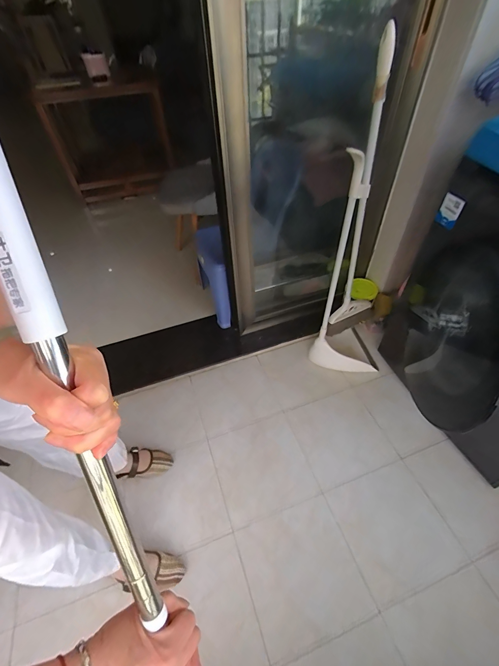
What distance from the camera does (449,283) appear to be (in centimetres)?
96.2

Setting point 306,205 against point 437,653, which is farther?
point 306,205

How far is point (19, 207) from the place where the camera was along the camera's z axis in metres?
0.206

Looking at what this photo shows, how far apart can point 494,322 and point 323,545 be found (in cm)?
79.9

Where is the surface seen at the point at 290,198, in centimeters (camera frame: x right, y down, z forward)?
(17.7, -58.3, 132.8)

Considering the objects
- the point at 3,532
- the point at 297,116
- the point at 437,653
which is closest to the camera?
the point at 3,532

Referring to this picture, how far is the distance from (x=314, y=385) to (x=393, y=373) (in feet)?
1.024

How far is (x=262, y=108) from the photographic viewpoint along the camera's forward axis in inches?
79.11

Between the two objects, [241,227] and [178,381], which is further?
[178,381]

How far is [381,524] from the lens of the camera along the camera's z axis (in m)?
0.914

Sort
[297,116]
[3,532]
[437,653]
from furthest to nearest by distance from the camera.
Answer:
[297,116]
[437,653]
[3,532]

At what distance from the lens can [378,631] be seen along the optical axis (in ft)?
2.476

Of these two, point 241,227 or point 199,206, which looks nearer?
point 241,227

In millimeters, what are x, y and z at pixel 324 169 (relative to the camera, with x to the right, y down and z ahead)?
(279, -606, 1132)

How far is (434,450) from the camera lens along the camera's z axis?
1025mm

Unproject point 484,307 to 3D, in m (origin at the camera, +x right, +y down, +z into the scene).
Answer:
(0.665, -0.073, 0.868)

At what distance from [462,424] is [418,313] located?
57.0cm

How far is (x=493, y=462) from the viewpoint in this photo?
36.77 inches

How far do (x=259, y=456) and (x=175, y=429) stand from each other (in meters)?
0.323

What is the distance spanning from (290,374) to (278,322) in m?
0.284

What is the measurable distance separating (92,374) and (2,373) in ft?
0.200

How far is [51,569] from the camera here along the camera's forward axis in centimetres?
57.3

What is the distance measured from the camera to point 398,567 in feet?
2.765
